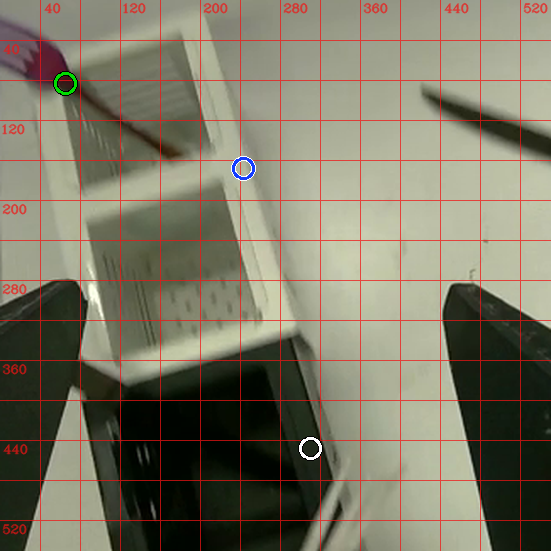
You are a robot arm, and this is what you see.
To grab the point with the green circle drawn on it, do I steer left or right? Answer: left
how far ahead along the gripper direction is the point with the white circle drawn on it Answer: 3 cm
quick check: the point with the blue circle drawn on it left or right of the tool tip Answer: left
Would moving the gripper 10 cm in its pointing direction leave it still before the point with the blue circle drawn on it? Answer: yep
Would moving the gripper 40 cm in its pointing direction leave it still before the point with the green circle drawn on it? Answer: nope
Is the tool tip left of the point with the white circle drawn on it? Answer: yep
